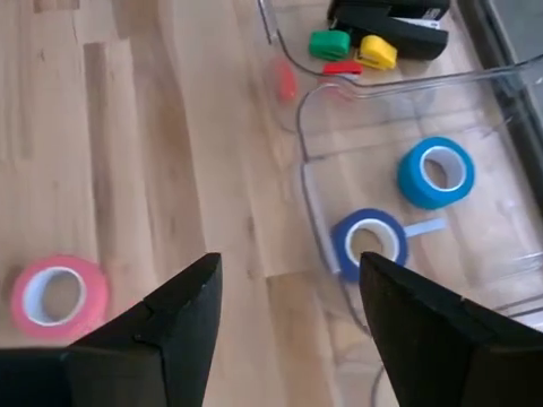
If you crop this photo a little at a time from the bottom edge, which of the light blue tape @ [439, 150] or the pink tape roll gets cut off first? the pink tape roll
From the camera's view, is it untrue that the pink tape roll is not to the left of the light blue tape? yes
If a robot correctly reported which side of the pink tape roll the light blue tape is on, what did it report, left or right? right
